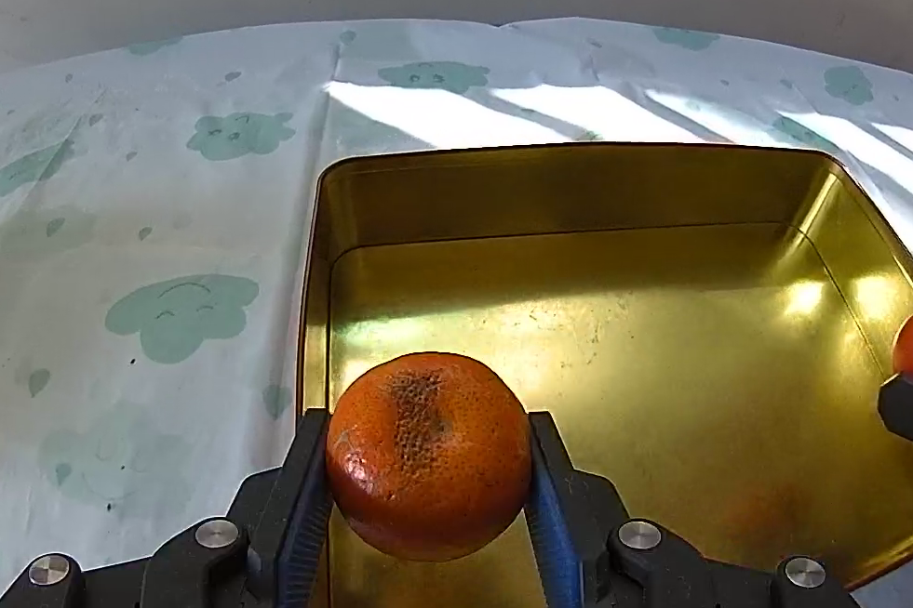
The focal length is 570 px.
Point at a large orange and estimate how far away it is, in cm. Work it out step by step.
Position in the image: (428, 454)
Opposite edges: (327, 457), (530, 457)
Size in the image = 530 − 327 = 203 px
Physical size ≈ 3.7 cm
Distance from the camera = focal length × physical size / size in the image = 570 × 3.7 / 203 = 10.4 cm
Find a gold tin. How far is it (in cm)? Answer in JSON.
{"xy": [610, 196], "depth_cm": 23.5}
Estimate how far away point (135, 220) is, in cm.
26.4
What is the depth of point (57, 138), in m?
0.320
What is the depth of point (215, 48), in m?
0.376
